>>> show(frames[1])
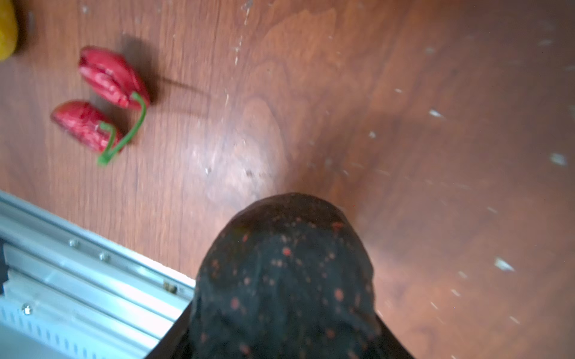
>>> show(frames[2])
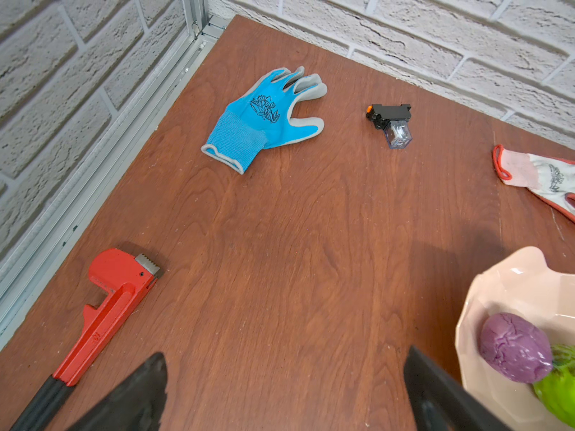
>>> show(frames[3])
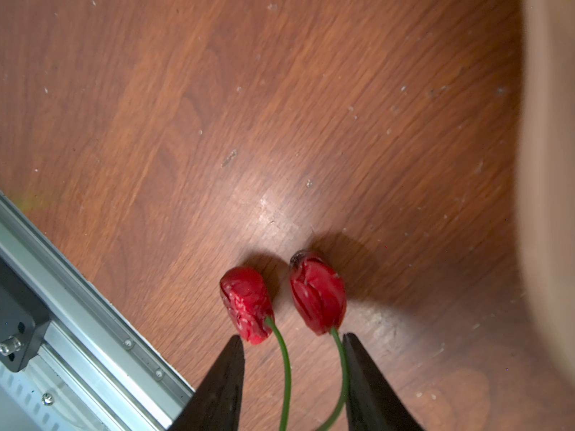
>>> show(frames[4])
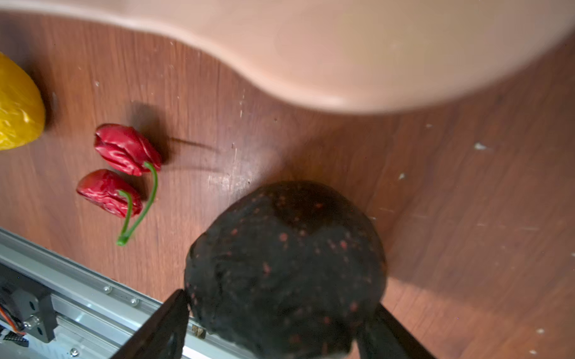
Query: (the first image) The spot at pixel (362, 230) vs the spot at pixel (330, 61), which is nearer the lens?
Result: the spot at pixel (330, 61)
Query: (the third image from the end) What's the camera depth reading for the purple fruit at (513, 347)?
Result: 239 mm
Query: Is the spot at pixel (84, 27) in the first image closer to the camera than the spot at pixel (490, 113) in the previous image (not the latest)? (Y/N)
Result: N
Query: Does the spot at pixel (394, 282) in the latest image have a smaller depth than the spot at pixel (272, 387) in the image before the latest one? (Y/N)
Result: Y
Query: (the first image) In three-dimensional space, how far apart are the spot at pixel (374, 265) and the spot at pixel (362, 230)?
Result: 24 mm
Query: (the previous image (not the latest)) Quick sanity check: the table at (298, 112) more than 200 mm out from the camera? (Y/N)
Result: N
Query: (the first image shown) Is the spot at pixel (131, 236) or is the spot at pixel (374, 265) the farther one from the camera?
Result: the spot at pixel (131, 236)
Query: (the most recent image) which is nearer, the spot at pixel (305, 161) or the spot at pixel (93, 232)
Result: the spot at pixel (305, 161)
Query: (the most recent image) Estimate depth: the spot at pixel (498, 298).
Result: 105 mm
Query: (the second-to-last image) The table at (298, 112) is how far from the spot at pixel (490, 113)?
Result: 67 mm
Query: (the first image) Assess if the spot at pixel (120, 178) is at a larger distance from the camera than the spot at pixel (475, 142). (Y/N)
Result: Y
